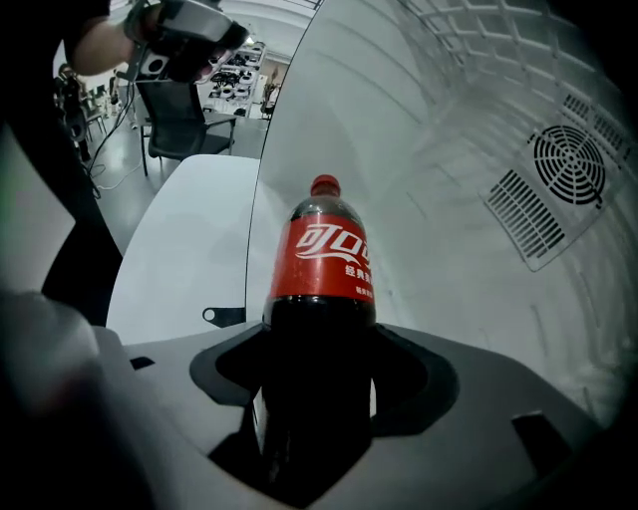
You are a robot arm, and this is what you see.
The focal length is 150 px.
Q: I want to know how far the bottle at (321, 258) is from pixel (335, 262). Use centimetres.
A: Around 0.9 centimetres
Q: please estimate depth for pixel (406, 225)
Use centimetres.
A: Around 22.2 centimetres
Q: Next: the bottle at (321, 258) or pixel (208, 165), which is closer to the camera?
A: The bottle at (321, 258)
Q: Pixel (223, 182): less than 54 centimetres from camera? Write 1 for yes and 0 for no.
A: 1
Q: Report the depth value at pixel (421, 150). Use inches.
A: Around 6.9 inches
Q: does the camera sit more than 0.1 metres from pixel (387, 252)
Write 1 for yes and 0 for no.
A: 1
